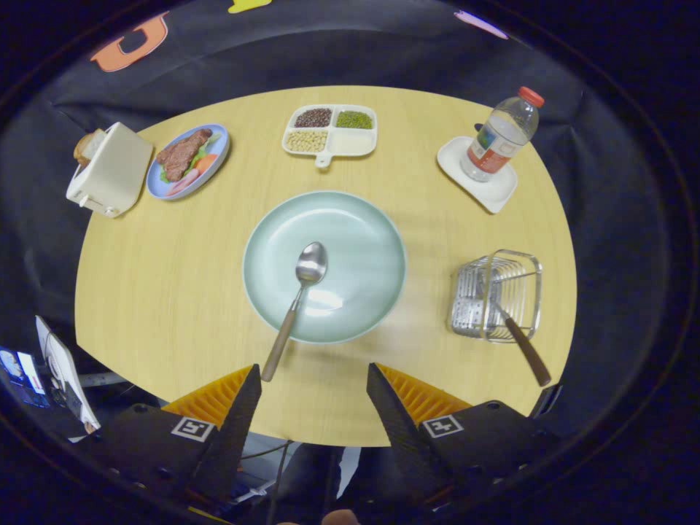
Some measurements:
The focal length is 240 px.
please estimate depth for the plate at x=356, y=219
I need it in centimeters. Return JSON.
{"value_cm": 30.5}
What depth would a depth sensor at the camera report for the spoon at x=298, y=299 in centimeters? Return JSON.
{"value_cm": 27.0}
Of the round counter at x=152, y=292 and the spot at pixel x=440, y=115, which has the smaller depth? Return JSON.
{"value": "round counter at x=152, y=292"}
Camera distance of the spot at pixel x=406, y=149 in centimeters? Return JSON.
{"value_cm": 35.2}
How far is the spot at pixel x=441, y=270 from where the picture was taken in centimeters? Return JSON.
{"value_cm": 29.5}
The spot at pixel x=428, y=320 is how far from the camera in centimeters? Return JSON.
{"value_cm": 27.7}
What is the distance between the camera and the spot at pixel x=510, y=292 in centimeters? Return JSON.
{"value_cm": 27.9}
